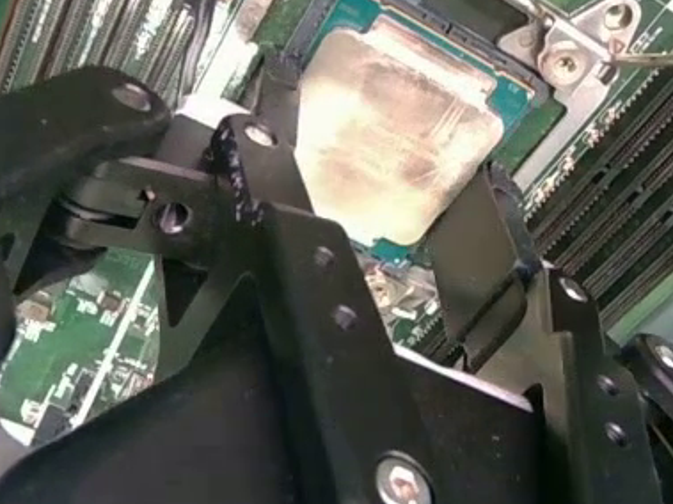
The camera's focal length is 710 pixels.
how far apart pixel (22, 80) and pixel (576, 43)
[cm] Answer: 11.4 cm
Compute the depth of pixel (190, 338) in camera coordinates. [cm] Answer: 9.9 cm
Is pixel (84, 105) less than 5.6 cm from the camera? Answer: No
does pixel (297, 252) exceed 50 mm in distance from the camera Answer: Yes
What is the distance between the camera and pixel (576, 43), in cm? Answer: 13.5 cm
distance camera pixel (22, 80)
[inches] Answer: 5.7 in
